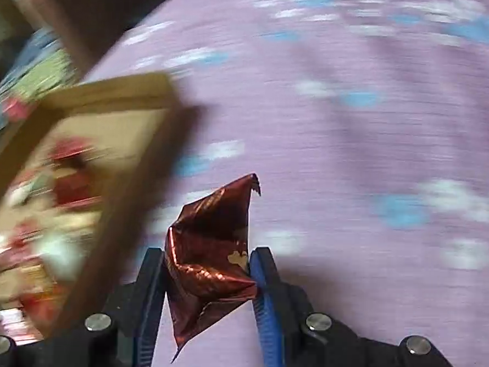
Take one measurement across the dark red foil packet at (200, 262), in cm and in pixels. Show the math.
Real size ≈ 2.8 cm
Endpoints: (165, 262), (248, 264)
Apparent size = √((248 − 165)² + (264 − 262)²) = 83 px
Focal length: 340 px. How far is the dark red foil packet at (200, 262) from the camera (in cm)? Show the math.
Depth = focal length × real size ÷ apparent size = 340 × 2.8 ÷ 83 = 11.5 cm
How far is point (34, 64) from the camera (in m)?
2.05
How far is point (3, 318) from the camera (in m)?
0.19
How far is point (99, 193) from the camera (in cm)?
25.0
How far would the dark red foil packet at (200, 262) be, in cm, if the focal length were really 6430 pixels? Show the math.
Depth = focal length × real size ÷ apparent size = 6430 × 2.8 ÷ 83 = 216.9 cm
